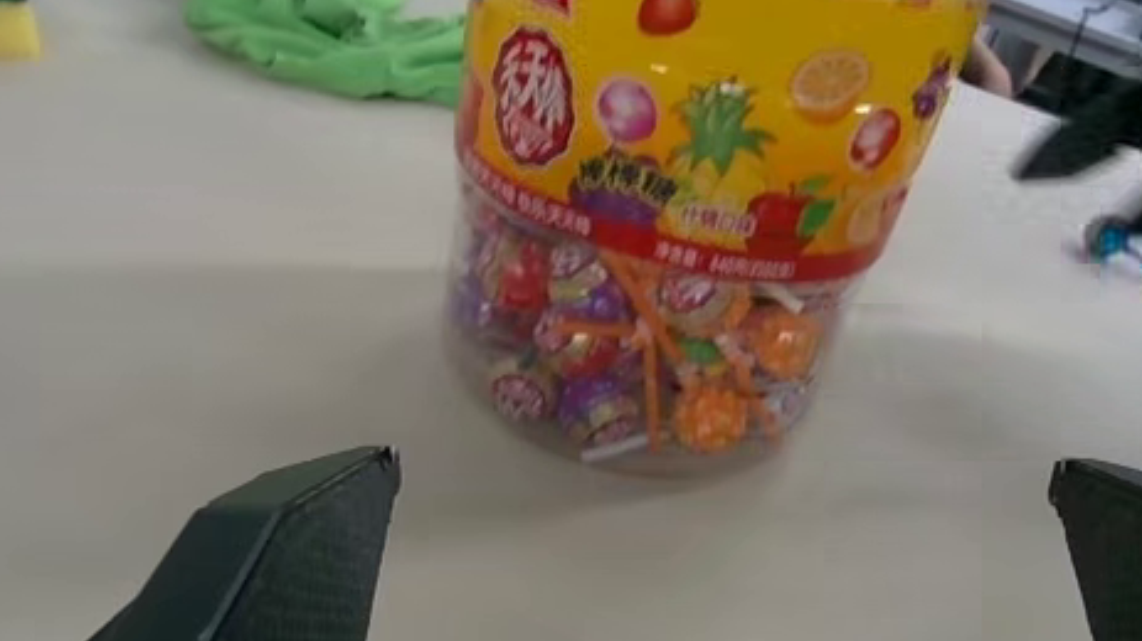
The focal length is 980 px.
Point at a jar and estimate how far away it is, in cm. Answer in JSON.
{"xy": [723, 20], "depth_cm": 21.4}
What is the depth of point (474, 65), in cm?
25.7
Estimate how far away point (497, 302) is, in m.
0.288
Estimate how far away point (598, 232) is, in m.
0.254
